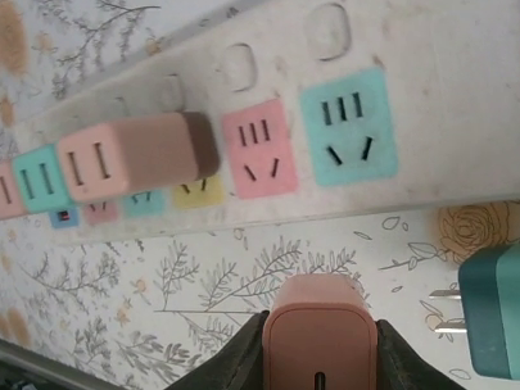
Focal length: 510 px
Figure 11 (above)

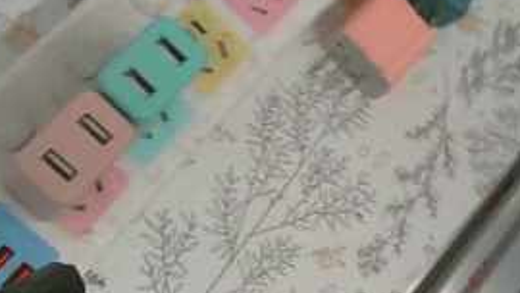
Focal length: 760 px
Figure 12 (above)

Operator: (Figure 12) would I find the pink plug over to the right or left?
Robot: right
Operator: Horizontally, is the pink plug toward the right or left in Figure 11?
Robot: left
